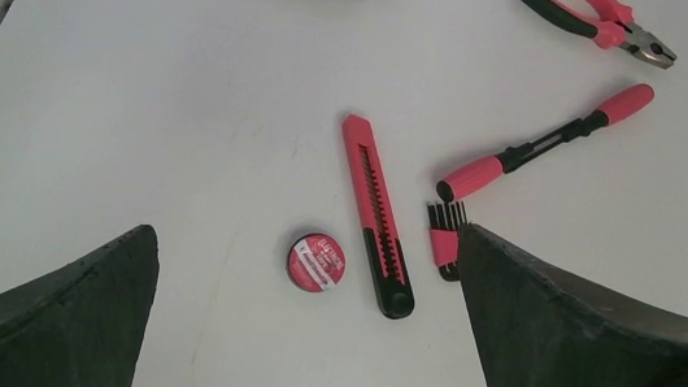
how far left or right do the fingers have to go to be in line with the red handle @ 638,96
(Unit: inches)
Right 11.4 inches
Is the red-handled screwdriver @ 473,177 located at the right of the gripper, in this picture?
Yes
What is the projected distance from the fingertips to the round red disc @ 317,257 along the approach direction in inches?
4.3 inches
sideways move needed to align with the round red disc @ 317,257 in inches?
Right 0.2 inches
